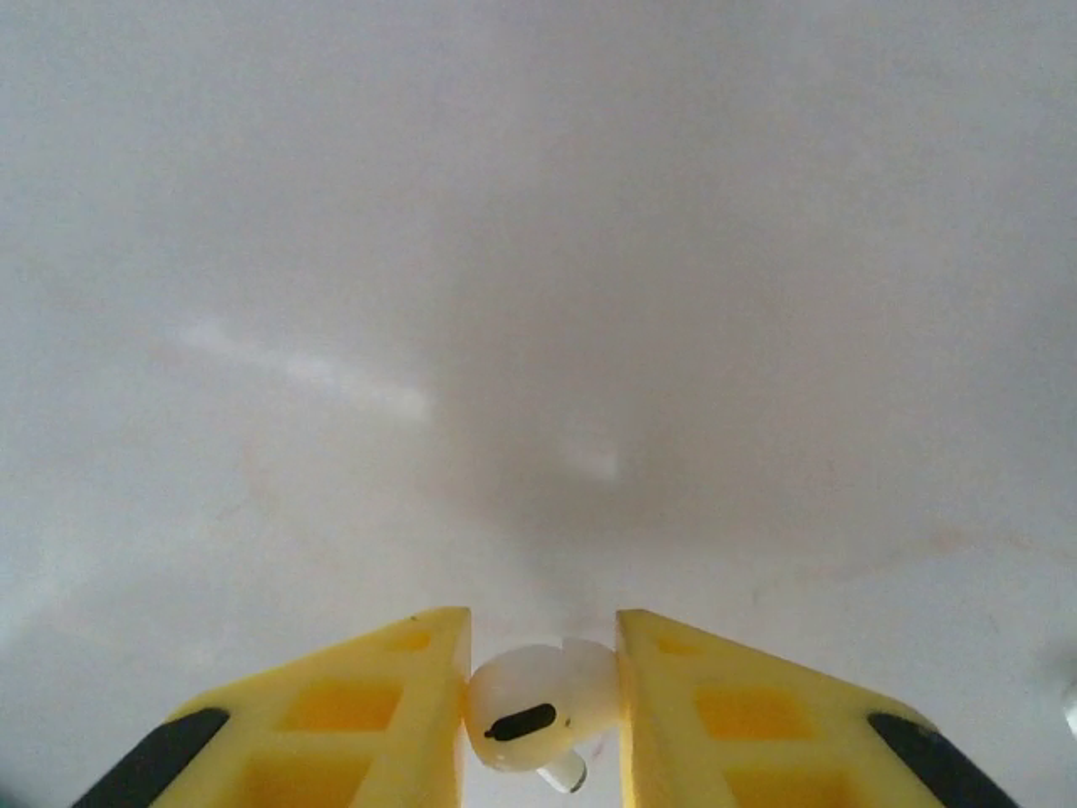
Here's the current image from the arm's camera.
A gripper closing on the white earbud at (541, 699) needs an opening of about 0.8 inches.
